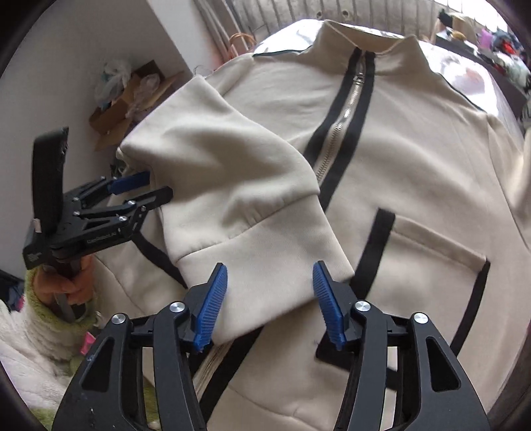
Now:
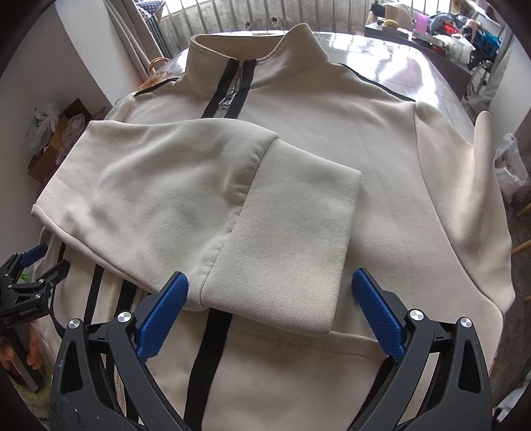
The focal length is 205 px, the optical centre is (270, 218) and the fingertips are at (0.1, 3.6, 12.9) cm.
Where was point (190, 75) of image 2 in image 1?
[322, 50]
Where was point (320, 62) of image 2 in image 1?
[424, 68]
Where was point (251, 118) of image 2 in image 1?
[382, 97]
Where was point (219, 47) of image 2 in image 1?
[345, 35]
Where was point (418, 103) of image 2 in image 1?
[489, 115]
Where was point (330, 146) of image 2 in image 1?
[438, 130]
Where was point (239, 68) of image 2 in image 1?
[361, 56]
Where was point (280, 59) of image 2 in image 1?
[396, 58]
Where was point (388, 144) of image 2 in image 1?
[471, 137]
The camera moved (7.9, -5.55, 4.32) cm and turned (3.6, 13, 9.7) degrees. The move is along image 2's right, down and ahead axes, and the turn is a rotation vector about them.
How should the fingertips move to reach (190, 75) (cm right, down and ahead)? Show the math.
Same point in image 1: (322, 50)
Lens distortion: too large to triangulate
Estimated depth ~ 19.6 cm
Right of the camera ~ -10.0 cm
Down from the camera ~ -18.0 cm
From the fingertips = (right, down, depth) - fingertips = (-10.0, -18.0, 19.6) - (0.1, 3.6, 12.9) = (-10.1, -21.6, 6.7) cm
Would the fingertips close on that exact spot? no
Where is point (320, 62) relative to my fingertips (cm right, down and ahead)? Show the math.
Same point in image 1: (424, 68)
Lens distortion: too large to triangulate
Estimated depth ~ 16.9 cm
Right of the camera ~ 5.4 cm
Down from the camera ~ -16.9 cm
From the fingertips = (right, down, depth) - fingertips = (5.4, -16.9, 16.9) - (0.1, 3.6, 12.9) = (5.3, -20.5, 4.0) cm
Would the fingertips close on that exact spot? no
